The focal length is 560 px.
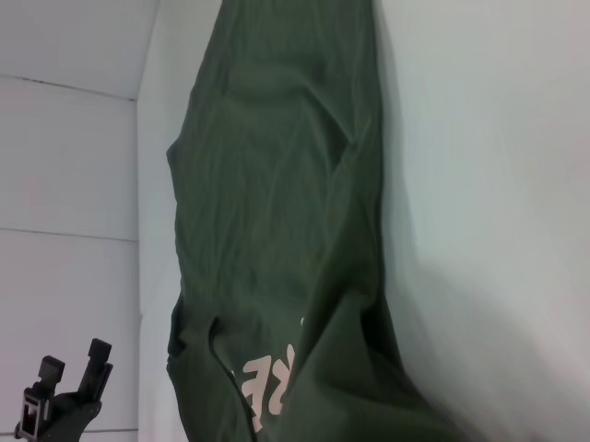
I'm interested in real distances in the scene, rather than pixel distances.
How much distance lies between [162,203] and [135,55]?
1.552 ft

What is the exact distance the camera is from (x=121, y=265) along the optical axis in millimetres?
1146

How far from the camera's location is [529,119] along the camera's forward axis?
0.231 m

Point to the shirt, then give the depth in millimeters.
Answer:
(277, 203), 467 millimeters

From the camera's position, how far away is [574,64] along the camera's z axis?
0.703 ft

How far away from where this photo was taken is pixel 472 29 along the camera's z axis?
0.885 feet

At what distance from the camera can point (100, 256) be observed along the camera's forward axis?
113.9 centimetres

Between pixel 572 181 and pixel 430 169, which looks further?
pixel 430 169

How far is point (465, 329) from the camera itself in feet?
0.823

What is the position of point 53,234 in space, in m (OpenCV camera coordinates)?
(-0.491, 0.022, 1.120)

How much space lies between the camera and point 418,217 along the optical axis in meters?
0.289

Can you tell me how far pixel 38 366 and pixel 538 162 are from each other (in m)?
0.977

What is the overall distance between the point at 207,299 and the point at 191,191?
0.613 ft

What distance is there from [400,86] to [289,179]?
0.150 metres

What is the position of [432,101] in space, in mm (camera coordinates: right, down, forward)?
(69, -63, 291)

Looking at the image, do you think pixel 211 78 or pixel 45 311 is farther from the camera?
pixel 45 311

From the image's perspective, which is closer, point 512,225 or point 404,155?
point 512,225

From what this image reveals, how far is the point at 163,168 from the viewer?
0.990 meters
